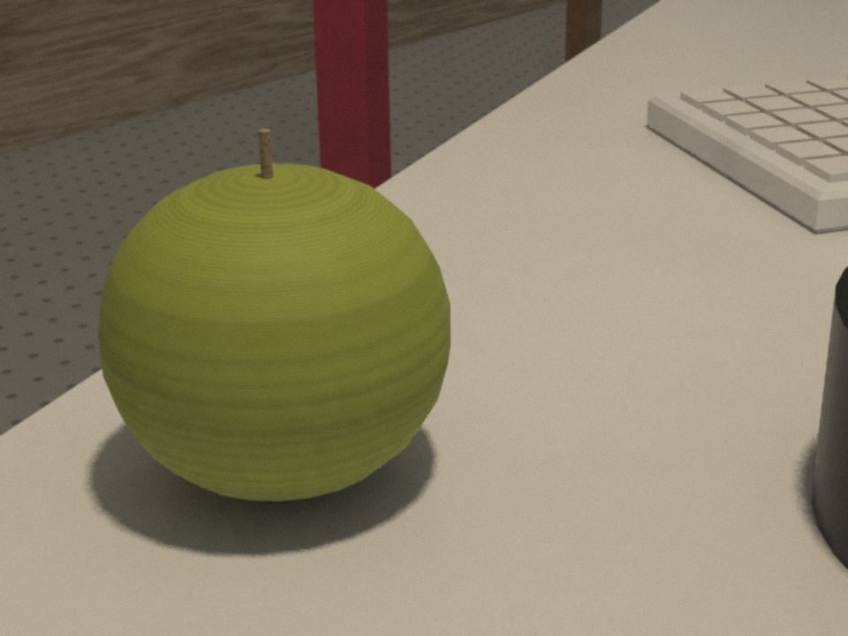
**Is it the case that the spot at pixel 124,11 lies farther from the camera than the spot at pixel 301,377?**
yes

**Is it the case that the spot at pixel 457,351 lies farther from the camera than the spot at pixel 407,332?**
yes

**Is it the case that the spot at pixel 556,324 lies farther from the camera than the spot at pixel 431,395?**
yes

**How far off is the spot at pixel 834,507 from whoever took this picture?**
about 28.4 cm

